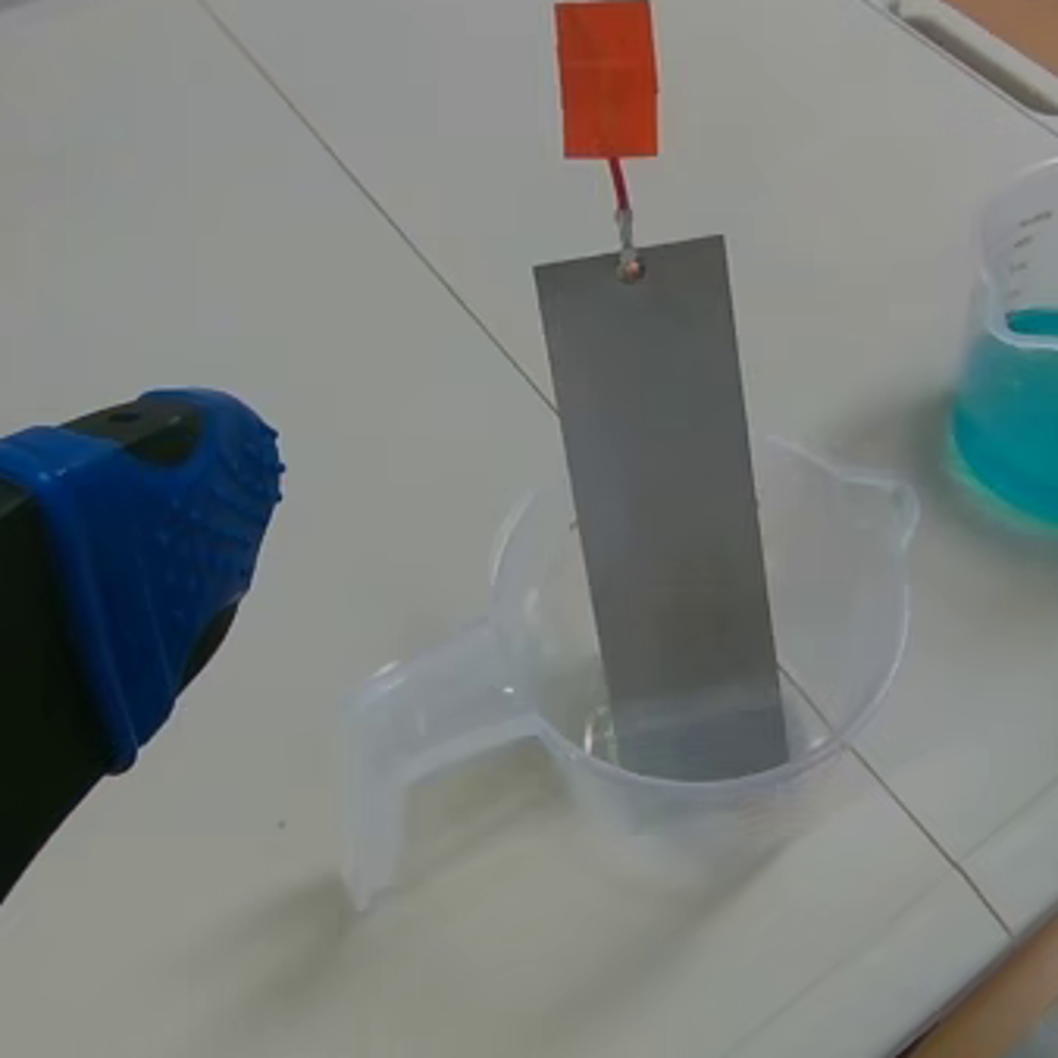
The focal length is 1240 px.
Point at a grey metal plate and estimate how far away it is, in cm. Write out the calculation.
Pixel: (658, 496)
Opposite edges: (576, 527), (756, 502)
Size in the image = √((756 - 576)² + (527 - 502)²) = 182 px
True size ≈ 4.4 cm
Distance from the camera = focal length · true size / size in the image = 1240 · 4.4 / 182 = 30.0 cm
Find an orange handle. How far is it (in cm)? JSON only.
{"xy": [608, 86], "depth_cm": 27.0}
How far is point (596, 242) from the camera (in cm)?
47.3
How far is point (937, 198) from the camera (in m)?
0.498
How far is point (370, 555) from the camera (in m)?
0.381
